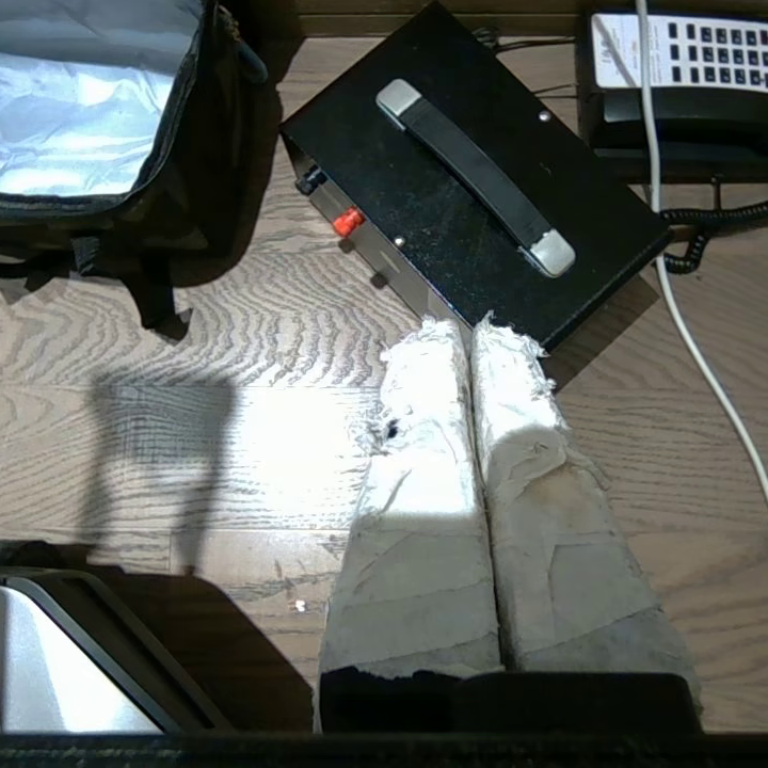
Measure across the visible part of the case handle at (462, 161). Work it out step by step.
Actual span ≈ 20.2 cm
Edge pixels: (387, 85), (568, 268)
Apparent span = √((568 − 387)² + (268 − 85)²) = 257 px
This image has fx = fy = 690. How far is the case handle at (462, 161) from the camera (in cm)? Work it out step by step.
Depth = focal length × actual span / apparent span = 690 × 20.2 / 257 = 54.2 cm
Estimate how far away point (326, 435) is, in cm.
64.9
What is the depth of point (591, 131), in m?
0.641
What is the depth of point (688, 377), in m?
0.653
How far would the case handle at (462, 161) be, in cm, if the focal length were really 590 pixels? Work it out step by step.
Depth = focal length × actual span / apparent span = 590 × 20.2 / 257 = 46.4 cm
